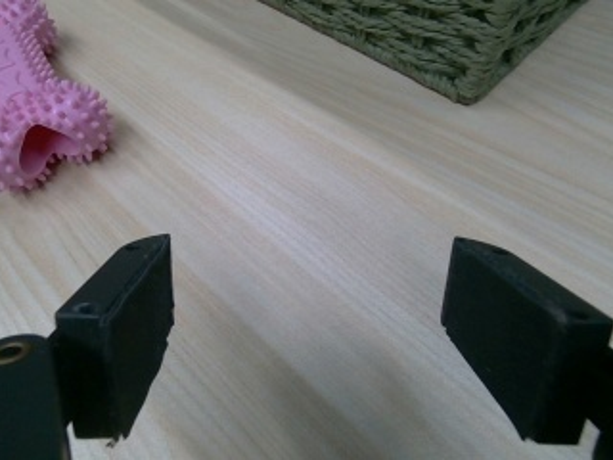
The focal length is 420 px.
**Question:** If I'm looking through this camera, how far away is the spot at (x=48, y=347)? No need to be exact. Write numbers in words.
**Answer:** Fifty-nine millimetres

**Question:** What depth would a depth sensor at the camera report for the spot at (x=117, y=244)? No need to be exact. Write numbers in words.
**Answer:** One hundred fifty-five millimetres

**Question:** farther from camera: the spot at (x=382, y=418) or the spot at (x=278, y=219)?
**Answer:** The spot at (x=278, y=219)

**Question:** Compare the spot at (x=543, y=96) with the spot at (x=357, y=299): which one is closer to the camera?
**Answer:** The spot at (x=357, y=299)

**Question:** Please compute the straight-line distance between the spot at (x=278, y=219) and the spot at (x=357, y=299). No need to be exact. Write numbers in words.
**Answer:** Forty-three millimetres

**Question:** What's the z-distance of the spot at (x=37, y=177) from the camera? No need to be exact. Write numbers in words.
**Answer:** One hundred sixty-three millimetres

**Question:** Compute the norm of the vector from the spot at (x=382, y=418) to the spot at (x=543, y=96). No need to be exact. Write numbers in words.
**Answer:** One hundred fifty-two millimetres

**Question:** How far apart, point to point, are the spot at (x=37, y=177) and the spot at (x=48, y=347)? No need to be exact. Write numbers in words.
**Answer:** One hundred thirty-four millimetres

